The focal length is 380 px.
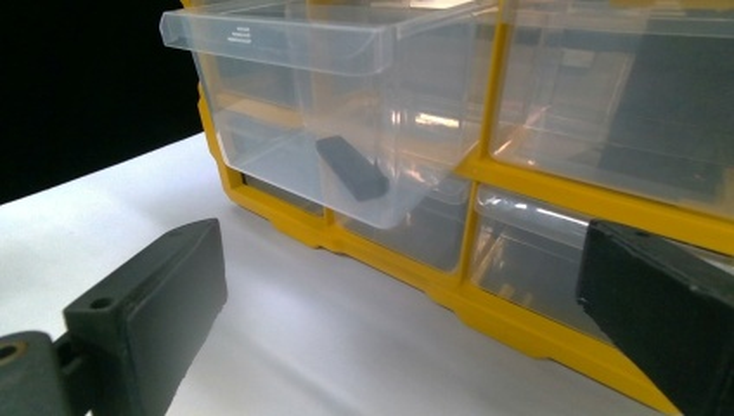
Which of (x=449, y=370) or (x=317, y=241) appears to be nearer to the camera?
(x=449, y=370)

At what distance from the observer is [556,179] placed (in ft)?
0.618

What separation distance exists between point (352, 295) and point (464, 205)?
0.113 m

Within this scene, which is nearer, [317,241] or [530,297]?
[530,297]

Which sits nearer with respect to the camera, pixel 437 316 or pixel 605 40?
pixel 605 40

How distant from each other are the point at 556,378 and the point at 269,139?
215 mm

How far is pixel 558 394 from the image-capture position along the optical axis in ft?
0.710

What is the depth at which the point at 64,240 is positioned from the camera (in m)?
0.353

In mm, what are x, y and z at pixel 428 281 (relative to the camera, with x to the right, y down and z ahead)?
(44, 52, 266)

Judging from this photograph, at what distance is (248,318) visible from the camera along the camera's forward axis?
270mm

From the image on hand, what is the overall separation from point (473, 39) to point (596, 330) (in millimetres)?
175

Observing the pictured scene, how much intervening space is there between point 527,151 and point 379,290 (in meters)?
0.152

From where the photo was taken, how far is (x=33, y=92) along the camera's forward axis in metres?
0.707

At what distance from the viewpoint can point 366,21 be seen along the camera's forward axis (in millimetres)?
219

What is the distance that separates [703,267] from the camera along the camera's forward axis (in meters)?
0.068

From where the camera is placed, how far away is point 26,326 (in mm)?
268

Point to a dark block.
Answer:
[348,167]

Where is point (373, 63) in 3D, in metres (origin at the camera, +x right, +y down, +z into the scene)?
(0.002, -0.043, 0.113)
